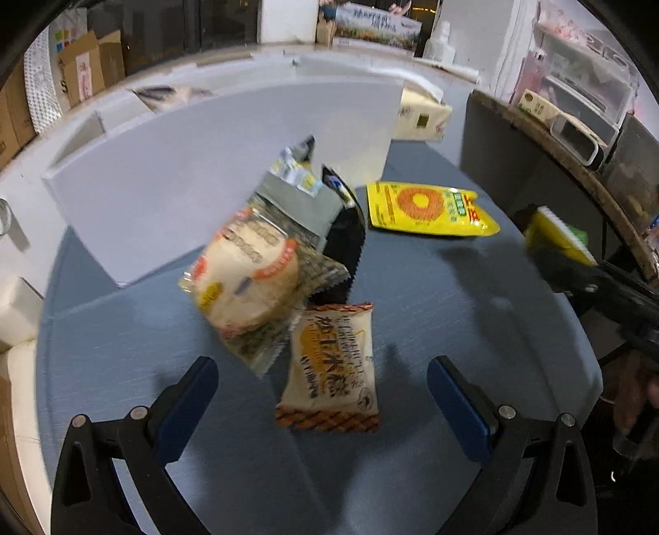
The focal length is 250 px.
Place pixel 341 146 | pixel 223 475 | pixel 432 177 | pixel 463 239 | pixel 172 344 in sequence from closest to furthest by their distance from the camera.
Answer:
pixel 223 475, pixel 172 344, pixel 341 146, pixel 463 239, pixel 432 177

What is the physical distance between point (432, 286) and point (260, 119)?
178 mm

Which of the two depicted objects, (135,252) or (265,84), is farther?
(135,252)

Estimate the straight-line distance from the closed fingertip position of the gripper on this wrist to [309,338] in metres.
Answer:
0.01

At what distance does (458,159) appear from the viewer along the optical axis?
613 millimetres

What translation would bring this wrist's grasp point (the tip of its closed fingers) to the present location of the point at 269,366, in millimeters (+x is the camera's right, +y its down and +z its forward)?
(-33, 14, 14)

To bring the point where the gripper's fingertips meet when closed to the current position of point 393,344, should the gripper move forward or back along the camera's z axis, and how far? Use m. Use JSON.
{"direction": "forward", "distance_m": 0.031}

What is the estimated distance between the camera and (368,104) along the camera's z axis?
17.0 centimetres

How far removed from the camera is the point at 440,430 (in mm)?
130

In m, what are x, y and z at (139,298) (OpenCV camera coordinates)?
(-0.146, 0.011, 0.160)

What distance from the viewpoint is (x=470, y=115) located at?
0.48m

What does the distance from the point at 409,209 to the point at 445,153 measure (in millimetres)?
532

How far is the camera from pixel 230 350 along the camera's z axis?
147 millimetres

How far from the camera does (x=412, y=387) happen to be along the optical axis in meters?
0.15

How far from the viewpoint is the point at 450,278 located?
0.648 feet

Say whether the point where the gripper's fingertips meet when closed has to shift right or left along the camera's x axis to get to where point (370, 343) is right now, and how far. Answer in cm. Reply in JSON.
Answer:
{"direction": "right", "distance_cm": 2.7}

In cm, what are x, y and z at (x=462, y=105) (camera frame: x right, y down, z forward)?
(34.8, -45.4, 45.0)

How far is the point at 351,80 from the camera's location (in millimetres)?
143

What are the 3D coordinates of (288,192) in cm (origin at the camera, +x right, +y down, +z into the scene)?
(-2.3, -5.9, 15.2)

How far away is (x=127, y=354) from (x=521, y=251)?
0.40m

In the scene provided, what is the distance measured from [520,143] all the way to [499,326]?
91.3cm

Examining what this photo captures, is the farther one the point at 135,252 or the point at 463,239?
the point at 463,239

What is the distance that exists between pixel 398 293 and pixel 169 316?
0.555 feet

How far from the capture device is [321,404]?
0.12 metres

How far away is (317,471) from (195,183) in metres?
0.19

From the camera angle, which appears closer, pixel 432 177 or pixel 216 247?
pixel 216 247

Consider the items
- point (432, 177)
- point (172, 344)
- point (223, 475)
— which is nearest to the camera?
point (223, 475)
